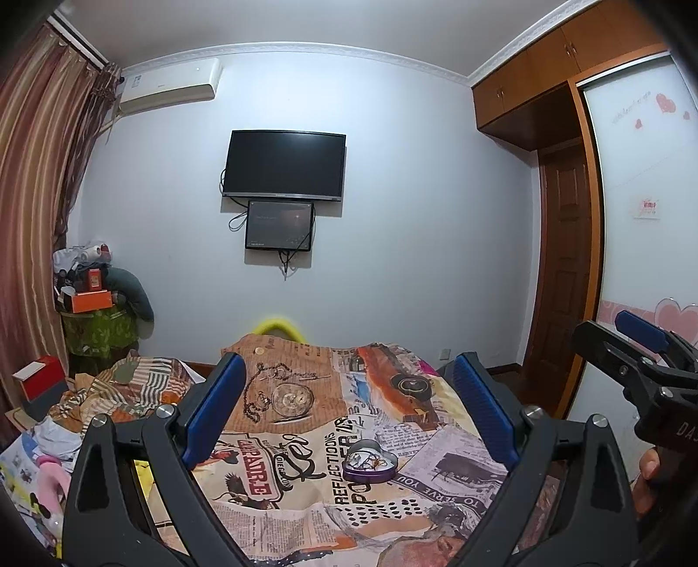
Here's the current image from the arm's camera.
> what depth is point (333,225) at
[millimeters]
That's 1594 mm.
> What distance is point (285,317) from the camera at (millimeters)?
It's roughly 1608 mm from the lens.
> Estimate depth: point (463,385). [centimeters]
That's 11.9 cm.
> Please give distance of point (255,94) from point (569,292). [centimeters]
~262.5 cm
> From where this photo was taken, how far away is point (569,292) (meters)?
Depth: 1.509 m.
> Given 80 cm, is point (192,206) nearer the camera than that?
No.
